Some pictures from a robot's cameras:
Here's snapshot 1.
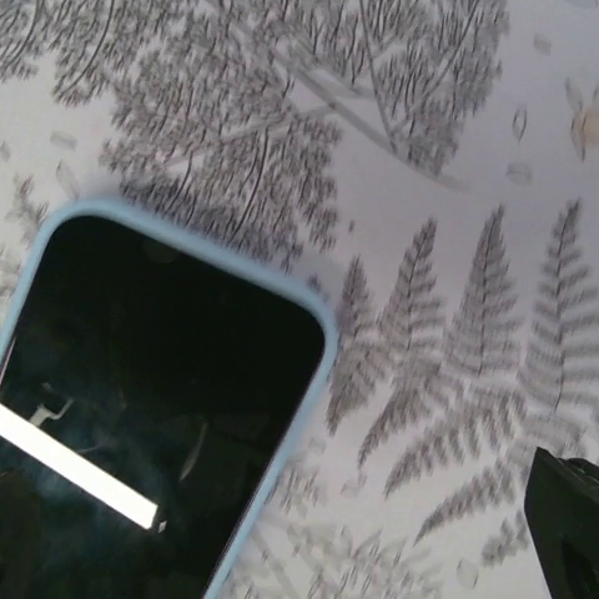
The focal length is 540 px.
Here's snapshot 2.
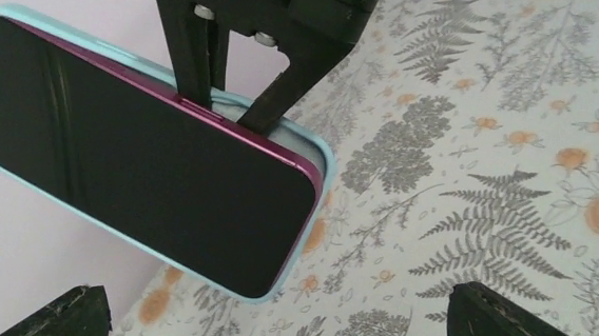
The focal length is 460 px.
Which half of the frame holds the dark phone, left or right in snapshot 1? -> left
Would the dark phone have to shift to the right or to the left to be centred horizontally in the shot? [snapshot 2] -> right
